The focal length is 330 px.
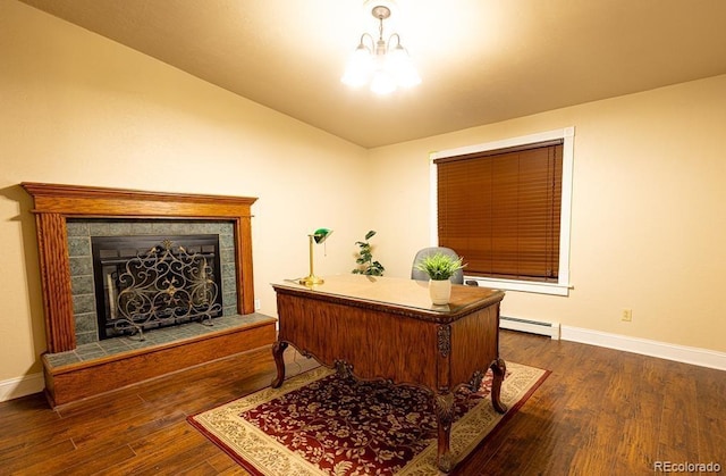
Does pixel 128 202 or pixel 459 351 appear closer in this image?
pixel 459 351

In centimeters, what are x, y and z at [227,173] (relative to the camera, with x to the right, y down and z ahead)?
(-145, -69, 351)

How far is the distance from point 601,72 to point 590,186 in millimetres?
1068

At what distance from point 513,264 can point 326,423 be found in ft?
9.16

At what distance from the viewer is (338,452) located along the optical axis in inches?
69.1

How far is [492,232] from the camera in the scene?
3943 millimetres

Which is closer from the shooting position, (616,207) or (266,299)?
(616,207)

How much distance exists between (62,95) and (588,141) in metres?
4.61

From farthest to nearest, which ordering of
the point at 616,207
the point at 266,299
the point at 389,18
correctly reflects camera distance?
the point at 266,299 > the point at 616,207 > the point at 389,18

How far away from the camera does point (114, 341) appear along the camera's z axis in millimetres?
2773

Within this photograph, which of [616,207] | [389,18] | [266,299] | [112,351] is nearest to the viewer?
[389,18]

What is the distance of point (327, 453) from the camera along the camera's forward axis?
1.75 m

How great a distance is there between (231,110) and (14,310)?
248 cm

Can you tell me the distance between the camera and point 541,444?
180cm

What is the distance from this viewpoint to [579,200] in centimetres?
332

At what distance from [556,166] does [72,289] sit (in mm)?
4561

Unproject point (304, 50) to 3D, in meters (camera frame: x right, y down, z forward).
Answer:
(-0.47, -1.50, 2.64)

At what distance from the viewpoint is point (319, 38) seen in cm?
246

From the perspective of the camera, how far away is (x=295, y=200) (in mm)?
4129

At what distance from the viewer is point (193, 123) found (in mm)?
3250

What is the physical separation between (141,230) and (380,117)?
2756 mm

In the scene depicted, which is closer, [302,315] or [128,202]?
[302,315]

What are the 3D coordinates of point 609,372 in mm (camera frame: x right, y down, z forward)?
(2009, 1090, 2678)
